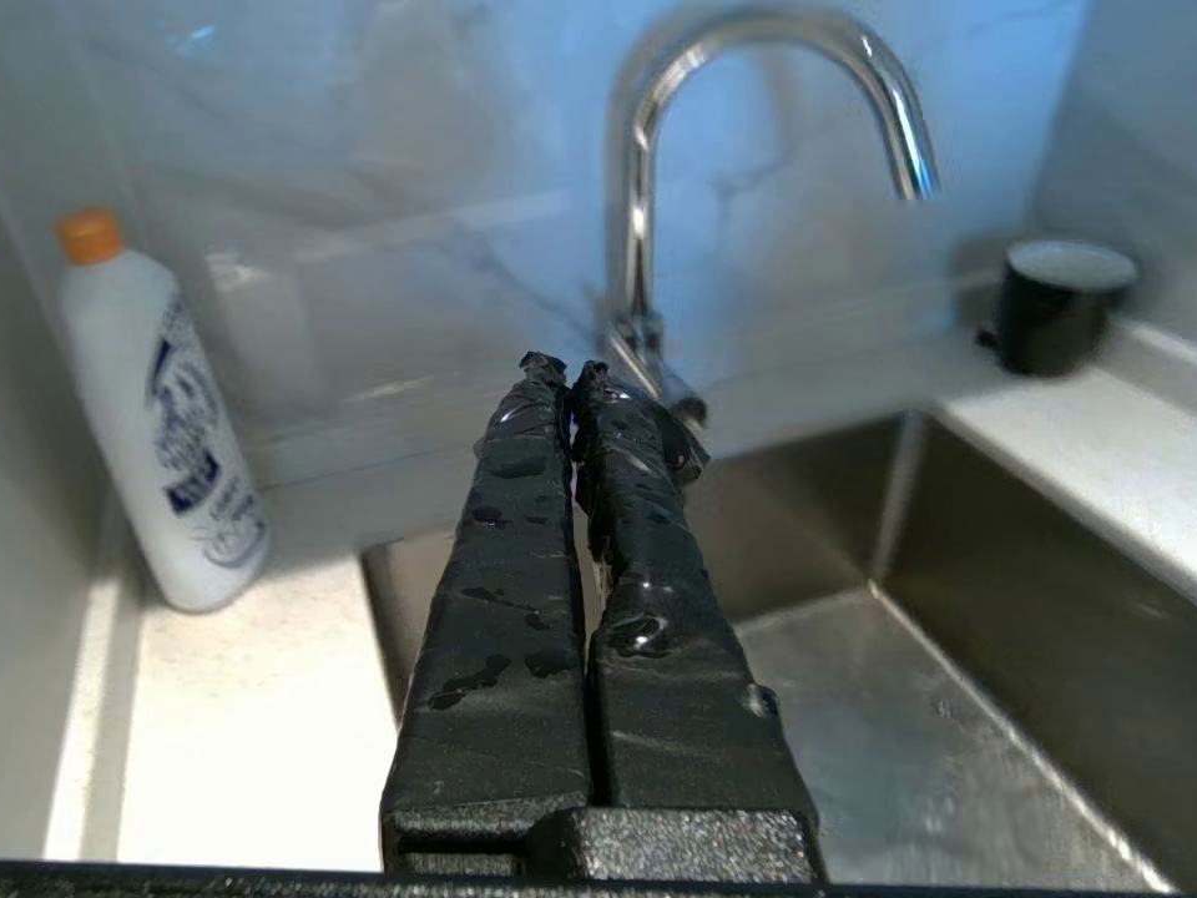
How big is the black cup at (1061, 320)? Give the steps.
Actual span: about 11.5 cm
Edge pixels: (1052, 376), (1076, 241)
Apparent span = sqrt((1076 - 1052)^2 + (376 - 241)^2) = 137 px
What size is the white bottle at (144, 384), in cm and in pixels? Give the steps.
Actual span: about 26.4 cm
Edge pixels: (77, 212), (229, 599)
Apparent span = sqrt((229 - 77)^2 + (599 - 212)^2) = 416 px
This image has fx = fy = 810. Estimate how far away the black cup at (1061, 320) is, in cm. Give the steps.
Depth = focal length * actual span / apparent span = 810 * 11.5 / 137 = 68.0 cm
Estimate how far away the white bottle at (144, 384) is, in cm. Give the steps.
Depth = focal length * actual span / apparent span = 810 * 26.4 / 416 = 51.4 cm
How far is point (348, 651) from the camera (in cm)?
52.4
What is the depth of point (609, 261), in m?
0.648
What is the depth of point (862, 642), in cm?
74.3
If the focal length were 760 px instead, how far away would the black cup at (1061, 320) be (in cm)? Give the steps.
Depth = focal length * actual span / apparent span = 760 * 11.5 / 137 = 63.8 cm
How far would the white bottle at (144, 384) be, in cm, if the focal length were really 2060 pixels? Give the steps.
Depth = focal length * actual span / apparent span = 2060 * 26.4 / 416 = 130.7 cm
